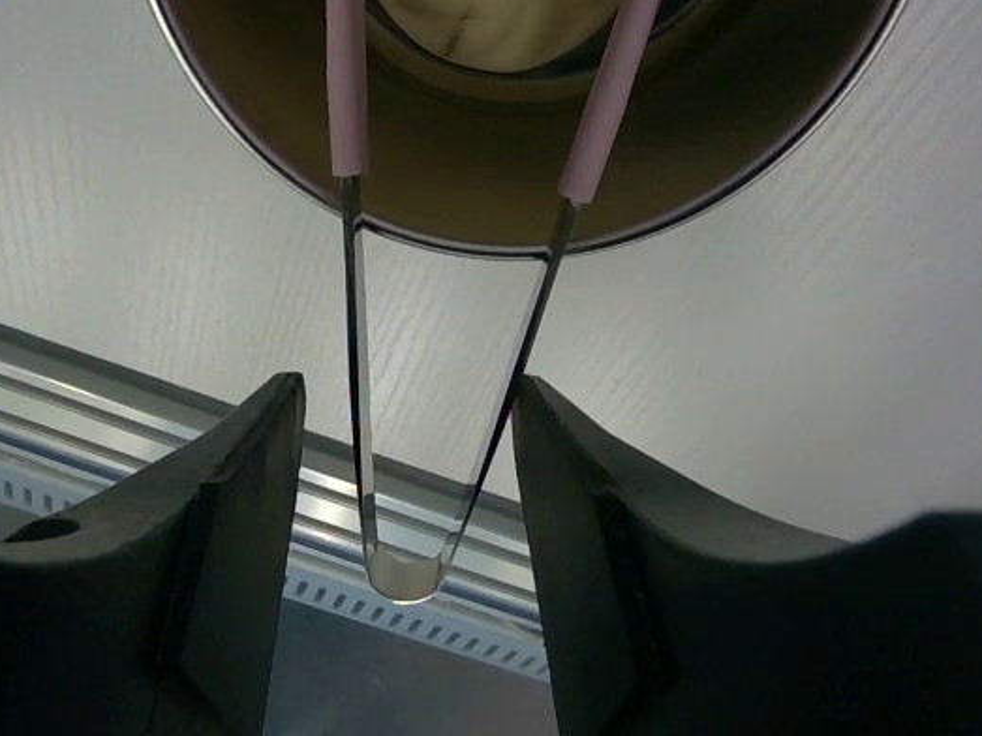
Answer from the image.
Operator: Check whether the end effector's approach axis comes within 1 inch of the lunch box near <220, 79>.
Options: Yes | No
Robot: No
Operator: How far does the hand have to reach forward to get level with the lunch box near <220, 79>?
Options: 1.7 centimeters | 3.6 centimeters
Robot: 3.6 centimeters
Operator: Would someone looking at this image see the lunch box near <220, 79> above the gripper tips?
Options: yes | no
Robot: yes
